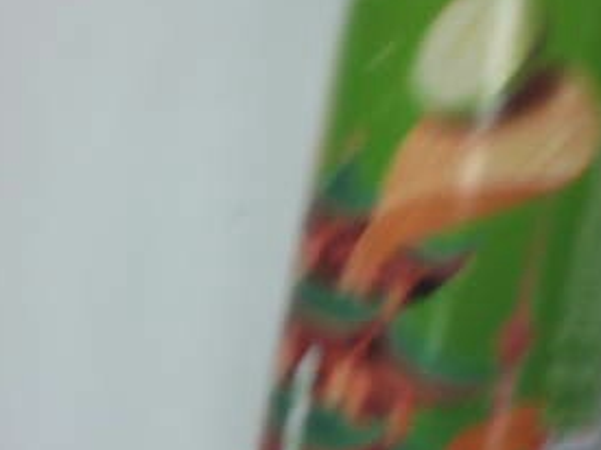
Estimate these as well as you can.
If you measured straight from point [64, 429] to point [554, 376] with a ruler, what would you get? (in meters) Tell me briefly.
Best guess: 0.149 metres.
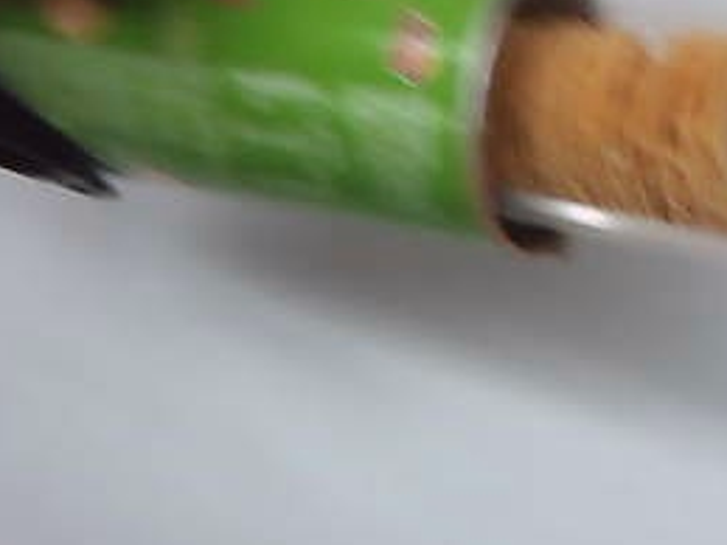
If you measured straight from point [380, 125] to point [705, 296] with a ruler, what would you get? (in meters) Tell me briefly.
Best guess: 0.169 metres.
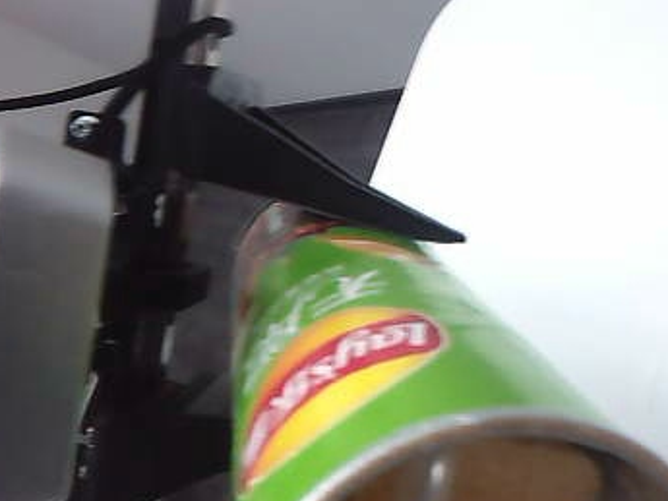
If you measured straight from point [33, 449] to point [275, 159] with a ruler, what would you get? (in meters) Tell me briefly.
Best guess: 0.095 metres.
